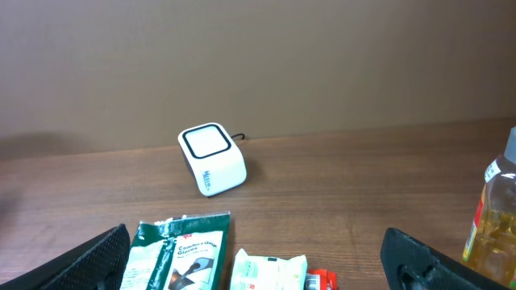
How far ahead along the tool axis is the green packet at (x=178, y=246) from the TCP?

17.3cm

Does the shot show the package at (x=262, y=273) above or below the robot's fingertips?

below

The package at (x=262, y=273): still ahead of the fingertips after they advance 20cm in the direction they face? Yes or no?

no

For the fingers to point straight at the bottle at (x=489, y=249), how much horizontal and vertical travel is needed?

right 20.2cm, then down 10.4cm

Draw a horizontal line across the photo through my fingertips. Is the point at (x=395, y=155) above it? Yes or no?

yes

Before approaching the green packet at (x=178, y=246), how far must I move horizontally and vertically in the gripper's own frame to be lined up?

left 9.8cm, then down 18.4cm

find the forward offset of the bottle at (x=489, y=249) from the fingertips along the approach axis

9.6cm

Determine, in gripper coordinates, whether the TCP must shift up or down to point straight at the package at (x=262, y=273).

down

